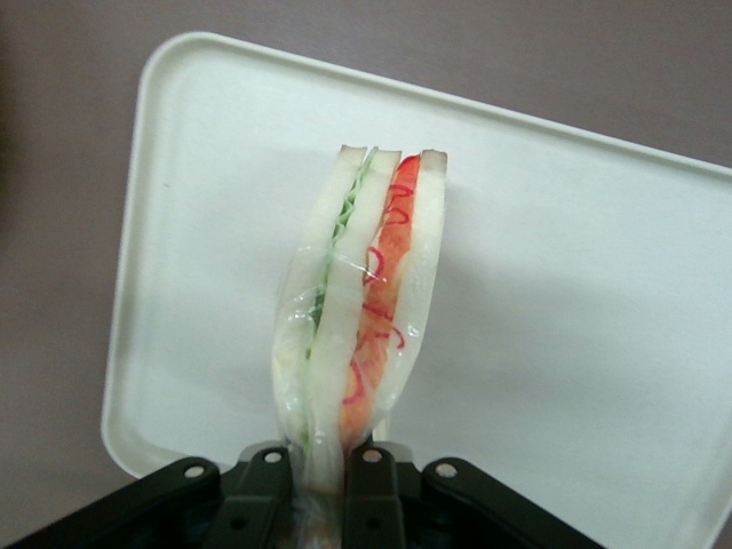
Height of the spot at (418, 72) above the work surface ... 0.00 meters.
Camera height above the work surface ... 0.25 meters.
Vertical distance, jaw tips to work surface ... 0.10 meters.
